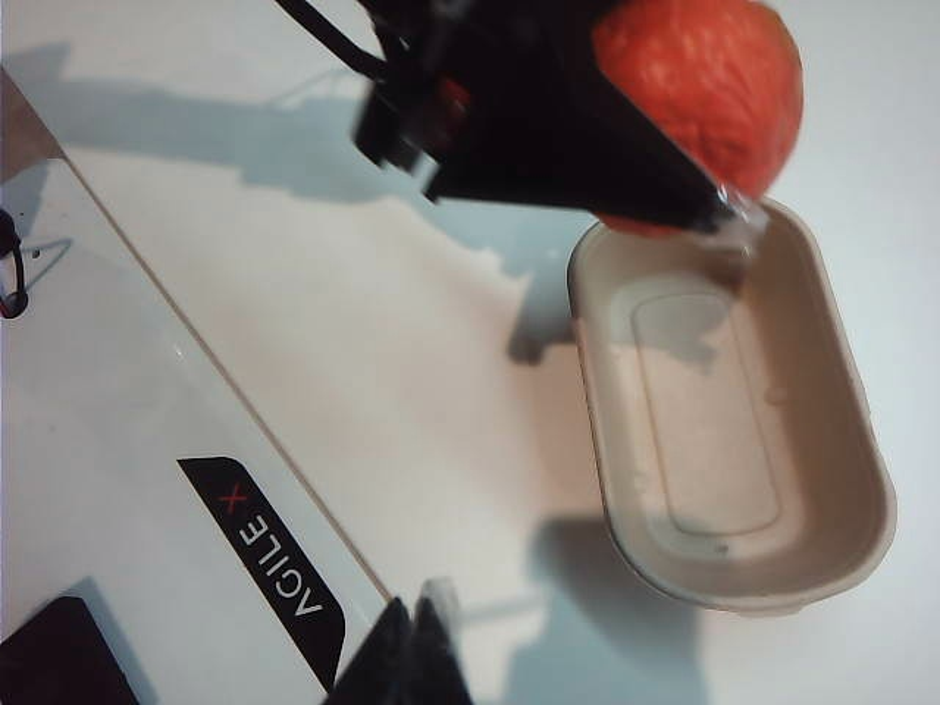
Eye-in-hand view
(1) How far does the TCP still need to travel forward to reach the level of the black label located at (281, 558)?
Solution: Still 0.174 meters.
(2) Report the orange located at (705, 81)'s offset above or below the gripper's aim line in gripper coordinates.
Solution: It's 0.049 meters up.
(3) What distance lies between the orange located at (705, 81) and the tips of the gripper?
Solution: I'd put it at 0.153 meters.
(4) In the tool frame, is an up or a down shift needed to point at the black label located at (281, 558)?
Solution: You'd move down.
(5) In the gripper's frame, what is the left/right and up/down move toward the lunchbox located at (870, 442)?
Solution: Go 0.164 meters right and 0.092 meters down.
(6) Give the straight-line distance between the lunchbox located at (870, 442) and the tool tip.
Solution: roughly 0.243 meters
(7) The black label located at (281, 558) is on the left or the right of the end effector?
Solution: For the black label located at (281, 558), it's left.
